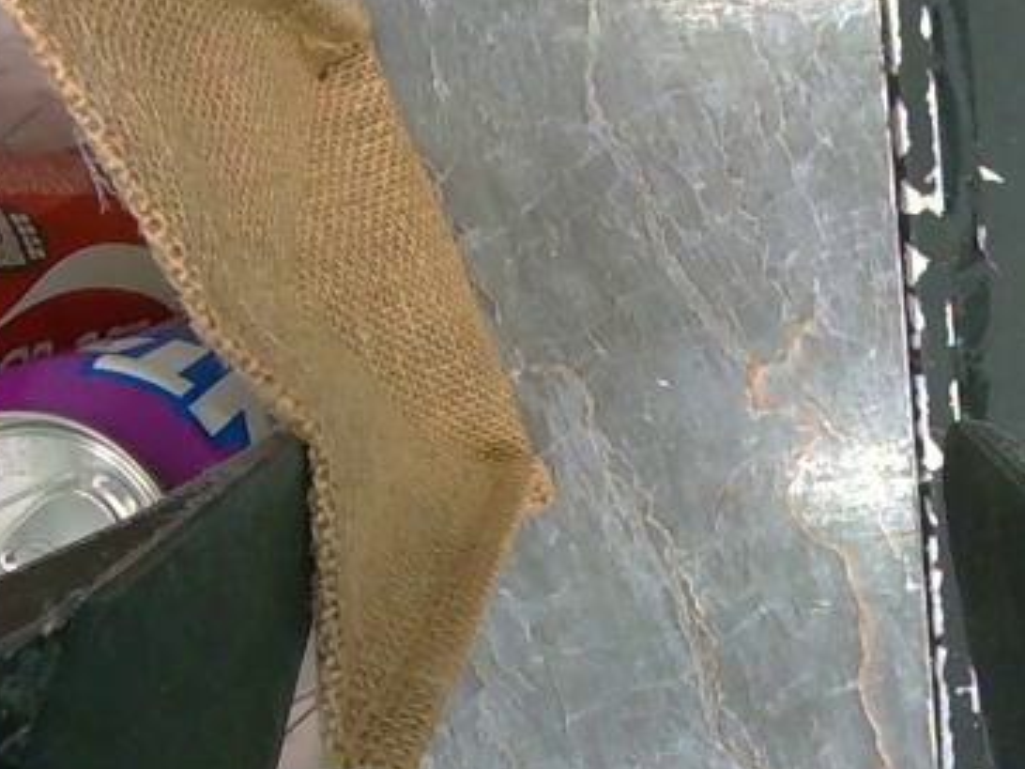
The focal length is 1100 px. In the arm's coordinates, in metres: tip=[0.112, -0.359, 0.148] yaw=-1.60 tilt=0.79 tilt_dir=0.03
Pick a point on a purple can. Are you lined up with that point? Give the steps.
Purple can: pixel (156, 390)
Spot straight below the gripper: (669, 331)
Offset right in the image ≈ -0.084 m
Offset up in the image ≈ 0.001 m
Image right, in the arm's axes = (cos(yaw), sin(yaw)) = (cos(-1.60), sin(-1.60)) = (-0.029, -1.000)
Image up, in the arm's axes = (-sin(yaw), cos(yaw)) = (1.000, -0.029)
Move = offset right × image right + offset up × image up = -0.084 × (-0.029, -1.000) + 0.001 × (1.000, -0.029) = (0.003, 0.084) m
Target = tip + move = (0.112, -0.359) + (0.003, 0.084) = (0.115, -0.275) m
Length of the move = √(0.003² + 0.084²) = 0.084 m
Lined up (within 0.02 m)? 0.084 ≥ 0.02, so no
